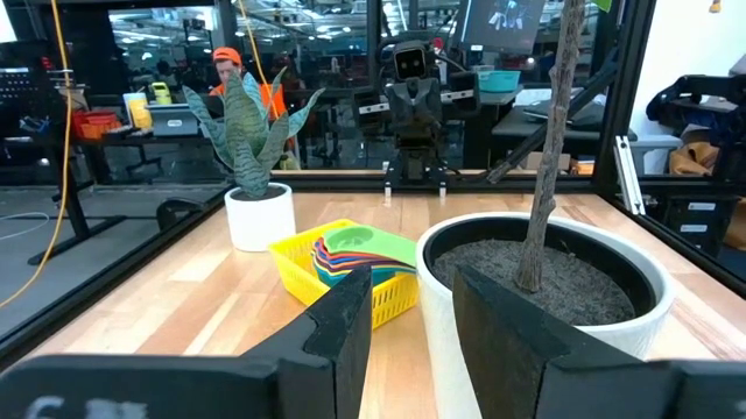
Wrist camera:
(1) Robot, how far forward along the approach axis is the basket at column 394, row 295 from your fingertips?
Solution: about 0.220 metres
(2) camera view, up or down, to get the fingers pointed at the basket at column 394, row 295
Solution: down
